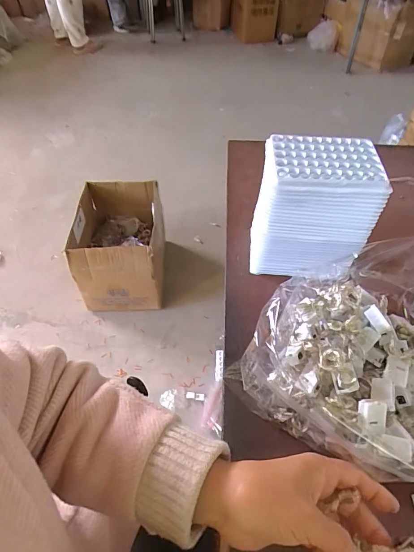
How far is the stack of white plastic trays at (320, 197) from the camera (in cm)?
46.4
